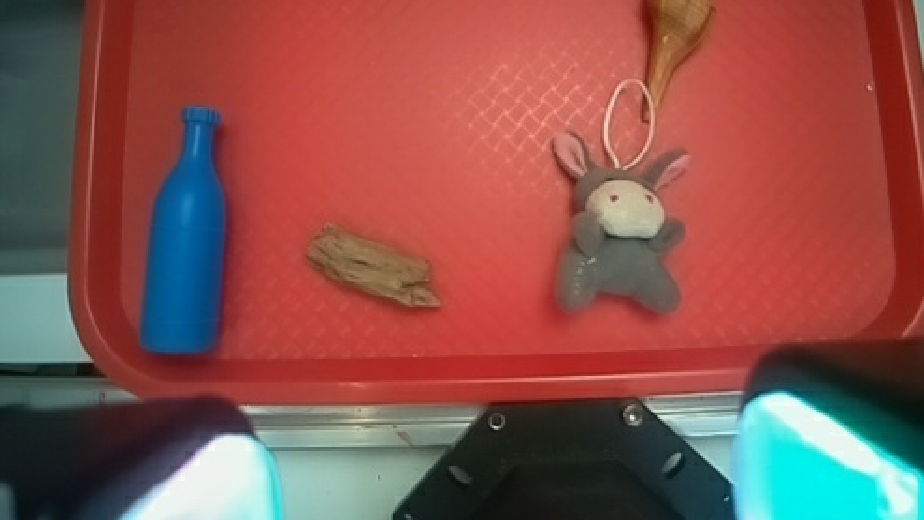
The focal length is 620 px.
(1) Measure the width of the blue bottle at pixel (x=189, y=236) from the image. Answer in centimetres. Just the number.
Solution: 3.2
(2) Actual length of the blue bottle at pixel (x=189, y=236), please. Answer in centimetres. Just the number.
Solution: 11.4
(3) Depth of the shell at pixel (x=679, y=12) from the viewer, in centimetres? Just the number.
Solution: 30.4
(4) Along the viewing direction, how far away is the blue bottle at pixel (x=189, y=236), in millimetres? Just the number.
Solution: 274
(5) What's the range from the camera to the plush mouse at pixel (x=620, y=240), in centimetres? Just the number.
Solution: 28.2
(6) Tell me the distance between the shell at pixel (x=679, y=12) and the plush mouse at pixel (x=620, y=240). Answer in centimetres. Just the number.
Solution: 11.8
